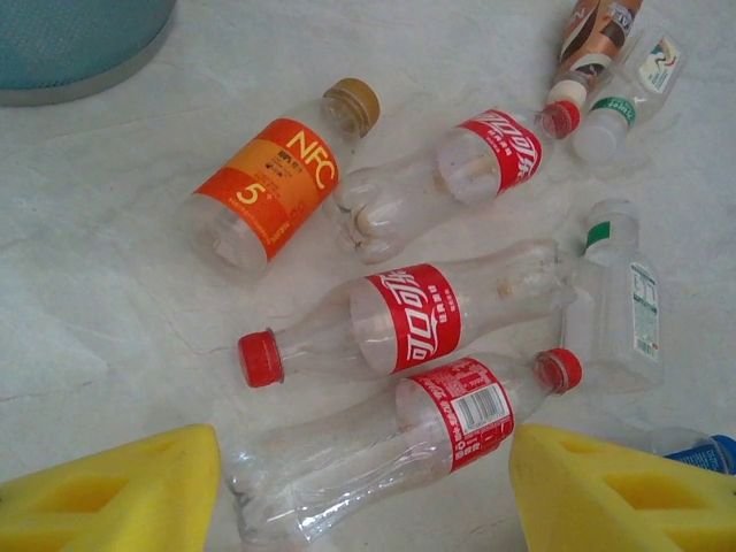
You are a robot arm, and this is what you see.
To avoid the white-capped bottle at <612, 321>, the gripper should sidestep left.
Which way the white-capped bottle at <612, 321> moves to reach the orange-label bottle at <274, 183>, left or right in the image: left.
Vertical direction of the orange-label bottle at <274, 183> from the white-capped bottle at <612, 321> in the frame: up
